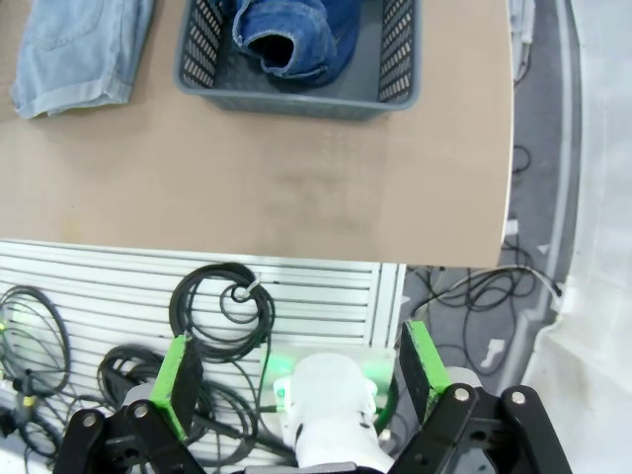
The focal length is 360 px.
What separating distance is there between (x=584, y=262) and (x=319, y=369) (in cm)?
136.2

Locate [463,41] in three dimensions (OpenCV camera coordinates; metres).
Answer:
(0.201, -0.276, 0.407)

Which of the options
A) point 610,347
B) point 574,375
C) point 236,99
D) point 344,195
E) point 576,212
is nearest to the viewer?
point 236,99

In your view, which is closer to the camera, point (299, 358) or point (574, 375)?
point (299, 358)

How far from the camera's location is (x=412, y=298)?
4.645 ft

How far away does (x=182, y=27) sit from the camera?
27.1cm

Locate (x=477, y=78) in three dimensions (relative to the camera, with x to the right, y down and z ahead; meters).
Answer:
(0.219, -0.225, 0.417)

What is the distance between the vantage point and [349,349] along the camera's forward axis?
2.047ft

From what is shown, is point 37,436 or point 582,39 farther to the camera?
point 582,39

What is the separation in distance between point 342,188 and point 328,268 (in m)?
0.193

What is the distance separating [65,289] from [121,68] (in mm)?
440

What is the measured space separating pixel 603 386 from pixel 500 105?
121.0cm

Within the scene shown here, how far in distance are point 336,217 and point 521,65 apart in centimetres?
142.7

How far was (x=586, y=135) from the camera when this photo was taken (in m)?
1.254

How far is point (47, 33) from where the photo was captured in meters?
0.333

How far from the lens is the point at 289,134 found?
0.418 m

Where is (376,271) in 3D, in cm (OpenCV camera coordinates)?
(10.4, 4.4, 60.4)

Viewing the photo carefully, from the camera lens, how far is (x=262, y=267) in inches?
22.98

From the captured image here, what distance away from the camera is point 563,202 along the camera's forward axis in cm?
137.9

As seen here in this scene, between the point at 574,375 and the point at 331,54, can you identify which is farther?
the point at 574,375

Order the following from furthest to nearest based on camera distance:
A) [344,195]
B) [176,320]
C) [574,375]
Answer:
[574,375] > [176,320] > [344,195]

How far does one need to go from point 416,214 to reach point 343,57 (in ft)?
0.699

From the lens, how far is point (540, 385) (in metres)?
1.324
